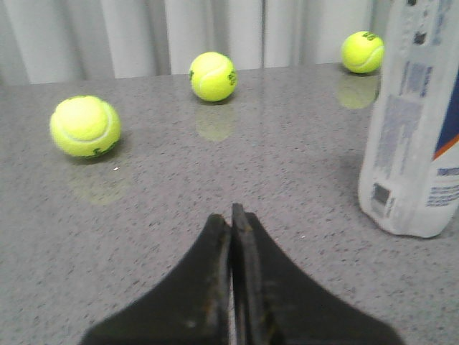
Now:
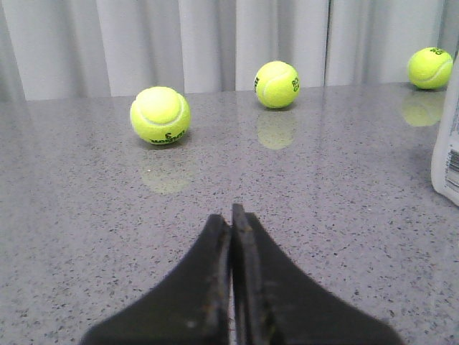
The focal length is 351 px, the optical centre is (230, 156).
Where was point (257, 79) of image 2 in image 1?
[191, 72]
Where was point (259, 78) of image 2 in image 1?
[194, 72]
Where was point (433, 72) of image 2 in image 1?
[365, 58]
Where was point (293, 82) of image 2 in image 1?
[229, 76]
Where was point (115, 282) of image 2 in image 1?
out of view
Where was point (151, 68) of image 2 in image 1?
[74, 51]
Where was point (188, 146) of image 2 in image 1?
[121, 159]
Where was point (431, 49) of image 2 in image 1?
[363, 34]
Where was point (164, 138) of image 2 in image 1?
[93, 153]
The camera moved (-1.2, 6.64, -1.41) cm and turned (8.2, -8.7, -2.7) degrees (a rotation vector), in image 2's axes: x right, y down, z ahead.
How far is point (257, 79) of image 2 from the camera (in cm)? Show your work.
Match in image 1: (191, 72)
Lens distortion: small
Without the rotation = (191, 72) rotated by (-8.2, 8.7, 2.7) degrees = (248, 124)
Disparity in y = 124 − 79 = 45 px
Pixels from centre = 124 − 156 = -32 px
Depth = (focal length × move down − pixels from centre × move ahead) ÷ disparity = (351 × 6.64 − (-32) × (-1.41)) ÷ 45 = (2330.64 − 45.12) ÷ 45 = 2285.52 ÷ 45 = 50.8 cm
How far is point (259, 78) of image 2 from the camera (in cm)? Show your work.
Match in image 1: (194, 72)
Lens distortion: small
Without the rotation = (194, 72) rotated by (-8.2, 8.7, 2.7) degrees = (250, 124)
Disparity in y = 124 − 78 = 46 px
Pixels from centre = 124 − 156 = -32 px
Depth = (focal length × move down − pixels from centre × move ahead) ÷ disparity = (351 × 6.64 − (-32) × (-1.41)) ÷ 46 = (2330.64 − 45.12) ÷ 46 = 2285.52 ÷ 46 = 49.7 cm
